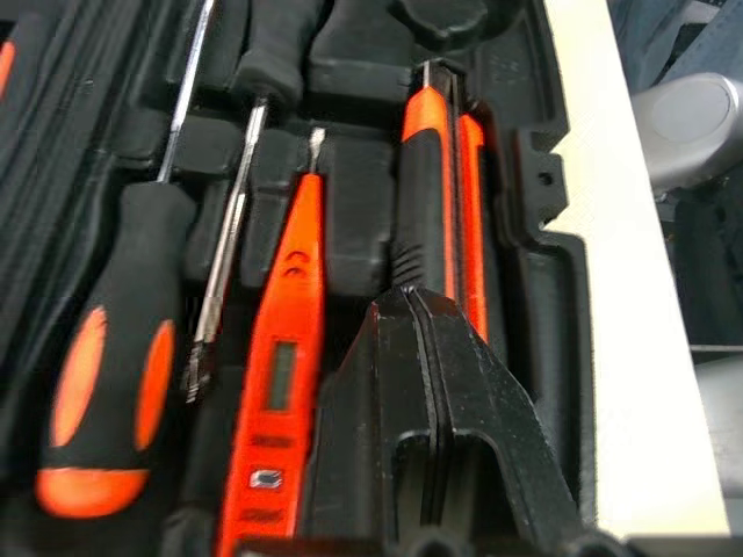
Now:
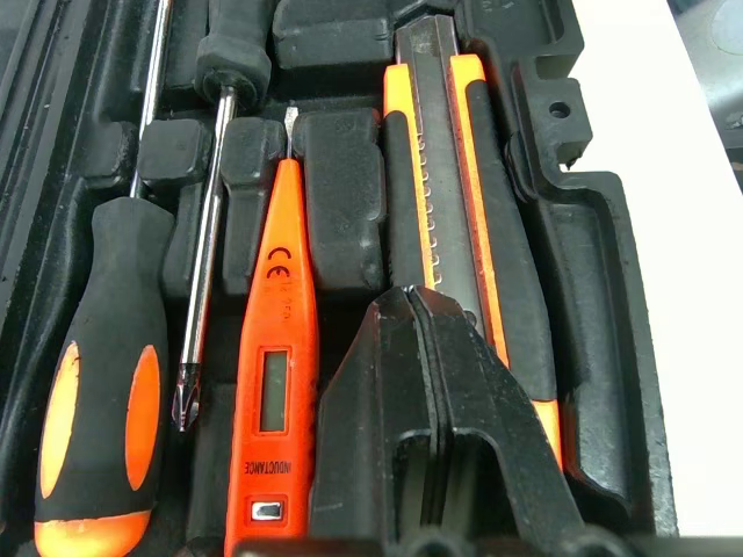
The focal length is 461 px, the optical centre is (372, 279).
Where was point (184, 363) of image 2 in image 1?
[198, 341]
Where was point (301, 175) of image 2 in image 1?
[322, 191]
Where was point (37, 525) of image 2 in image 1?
[45, 473]
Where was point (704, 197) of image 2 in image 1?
[640, 267]
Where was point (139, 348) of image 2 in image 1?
[158, 321]
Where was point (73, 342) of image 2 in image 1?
[100, 307]
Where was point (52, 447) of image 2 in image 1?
[70, 400]
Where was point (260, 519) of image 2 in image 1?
[260, 485]
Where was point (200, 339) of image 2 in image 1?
[216, 321]
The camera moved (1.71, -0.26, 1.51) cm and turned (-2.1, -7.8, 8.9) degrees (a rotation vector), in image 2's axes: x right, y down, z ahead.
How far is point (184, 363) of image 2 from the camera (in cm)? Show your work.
In image 1: (198, 341)
Lens distortion: small
With the camera's turn undone = (198, 341) rotated by (2.1, 7.8, -8.9) degrees = (277, 342)
Shift in x = 277 − 184 = 93 px
Pixels from centre = 277 − 372 = -95 px
Depth = (focal length × move right − pixels from centre × move ahead) ÷ shift = (461 × 1.71 − (-95) × 1.51) ÷ 93 = (788.31 − (-143.45)) ÷ 93 = 931.76 ÷ 93 = 10.0 cm
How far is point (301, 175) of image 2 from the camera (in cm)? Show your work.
In image 1: (322, 191)
Lens distortion: small
With the camera's turn undone = (322, 191) rotated by (2.1, 7.8, -8.9) degrees = (370, 178)
Shift in x = 370 − 301 = 69 px
Pixels from centre = 370 − 372 = -2 px
Depth = (focal length × move right − pixels from centre × move ahead) ÷ shift = (461 × 1.71 − (-2) × 1.51) ÷ 69 = (788.31 − (-3.02)) ÷ 69 = 791.33 ÷ 69 = 11.5 cm
